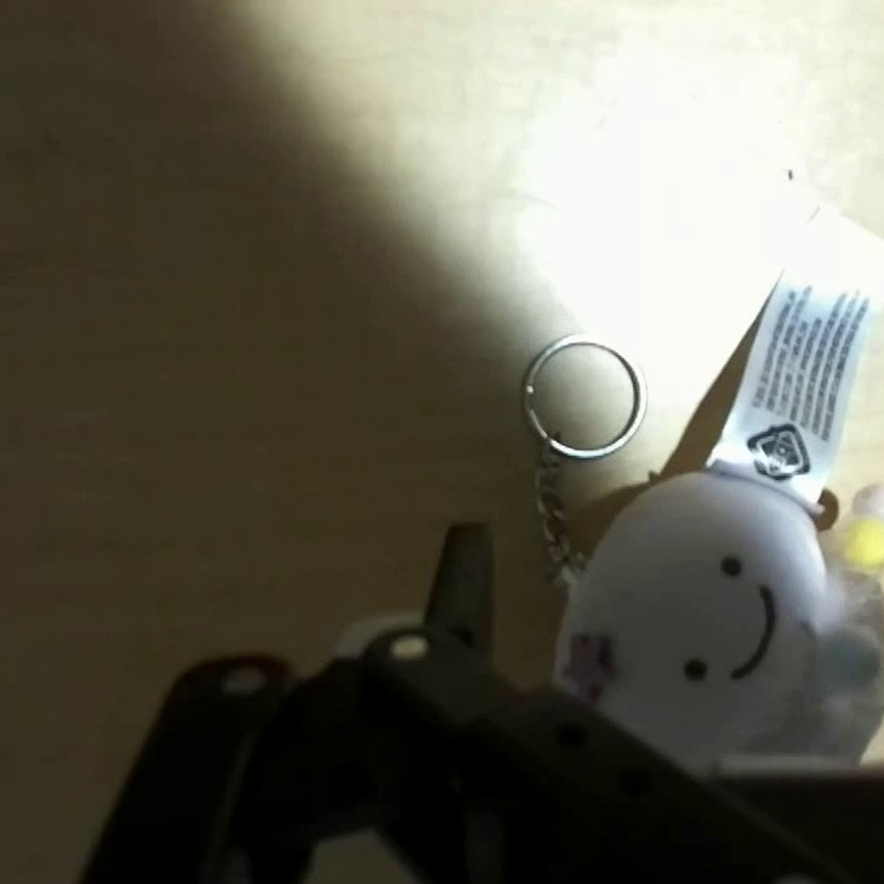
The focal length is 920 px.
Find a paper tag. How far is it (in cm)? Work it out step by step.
Position in the image: (845, 265)
Edges: (756, 336), (854, 372)
Apparent size = sqrt((854 - 756)^2 + (372 - 336)^2) = 104 px
True size ≈ 2.5 cm
Depth = focal length * true size / apparent size = 920 * 2.5 / 104 = 22.1 cm
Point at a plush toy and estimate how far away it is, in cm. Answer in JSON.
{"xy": [728, 636], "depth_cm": 16.2}
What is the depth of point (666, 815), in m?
0.08
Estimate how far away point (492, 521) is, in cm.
21.1
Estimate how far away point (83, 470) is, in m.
0.20
